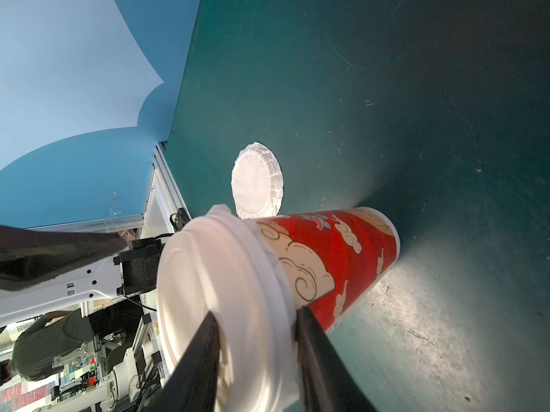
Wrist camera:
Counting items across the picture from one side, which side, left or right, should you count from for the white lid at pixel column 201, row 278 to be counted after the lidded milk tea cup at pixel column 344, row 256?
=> right
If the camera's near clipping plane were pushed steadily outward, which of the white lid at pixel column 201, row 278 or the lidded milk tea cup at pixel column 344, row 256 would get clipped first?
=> the white lid
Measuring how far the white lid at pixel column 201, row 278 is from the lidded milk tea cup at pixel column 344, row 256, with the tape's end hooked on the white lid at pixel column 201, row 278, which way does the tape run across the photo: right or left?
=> right
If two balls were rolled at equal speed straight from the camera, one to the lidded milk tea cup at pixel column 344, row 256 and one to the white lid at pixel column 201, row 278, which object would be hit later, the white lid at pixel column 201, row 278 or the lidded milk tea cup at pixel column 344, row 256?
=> the lidded milk tea cup
